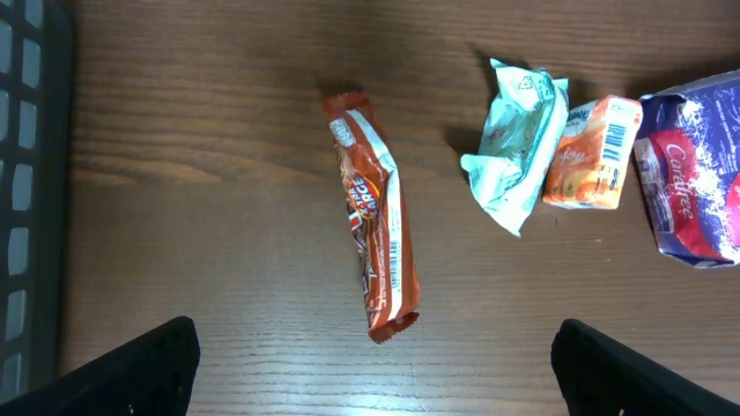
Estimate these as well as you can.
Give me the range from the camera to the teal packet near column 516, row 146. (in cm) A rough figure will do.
about 25 cm
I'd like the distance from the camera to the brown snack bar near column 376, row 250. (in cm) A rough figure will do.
about 25 cm
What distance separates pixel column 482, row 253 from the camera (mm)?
about 289 mm
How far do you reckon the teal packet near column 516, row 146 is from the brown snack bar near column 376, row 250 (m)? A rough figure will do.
about 0.12 m
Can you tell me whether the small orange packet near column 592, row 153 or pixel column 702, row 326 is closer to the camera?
the small orange packet near column 592, row 153
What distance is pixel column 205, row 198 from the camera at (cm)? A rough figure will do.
about 27 cm
